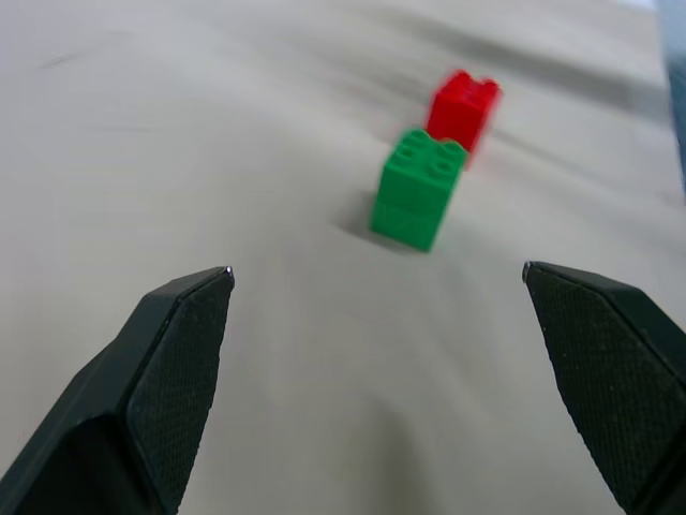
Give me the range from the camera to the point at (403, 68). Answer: roughly 31.4 centimetres
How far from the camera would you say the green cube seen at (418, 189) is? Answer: roughly 17.3 centimetres
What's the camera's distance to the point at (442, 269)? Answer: roughly 19.2 centimetres
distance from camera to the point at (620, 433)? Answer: roughly 6.8 centimetres
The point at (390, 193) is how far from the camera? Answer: roughly 17.9 centimetres
